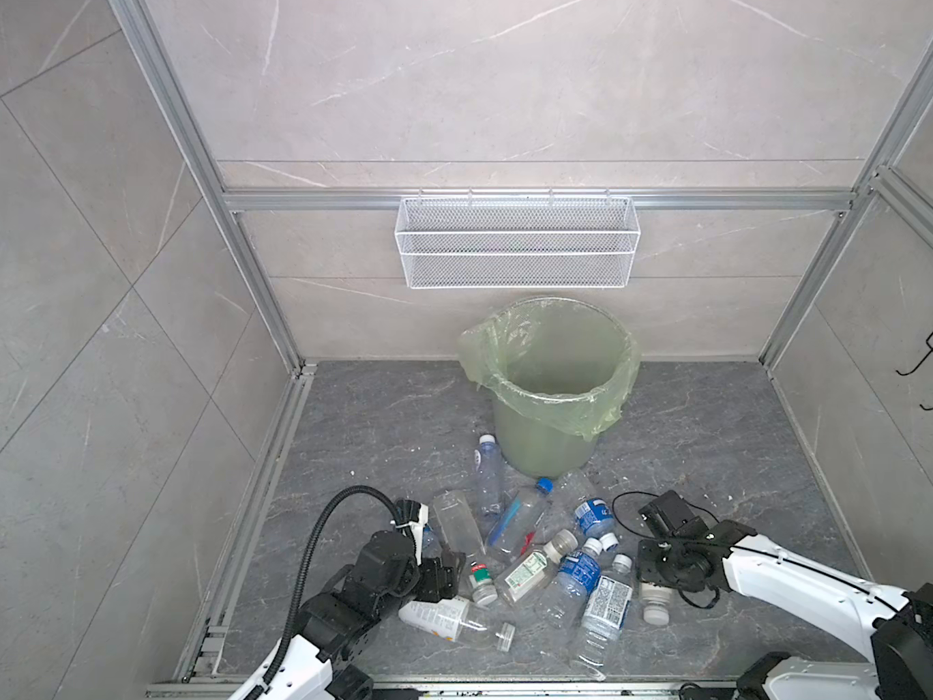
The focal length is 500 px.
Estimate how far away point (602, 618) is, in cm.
78.5
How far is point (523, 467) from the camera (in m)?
1.01
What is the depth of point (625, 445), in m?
1.08
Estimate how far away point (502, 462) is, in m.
1.03
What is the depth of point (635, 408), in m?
1.14
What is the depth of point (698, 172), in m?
0.91
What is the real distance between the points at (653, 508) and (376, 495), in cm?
39.3
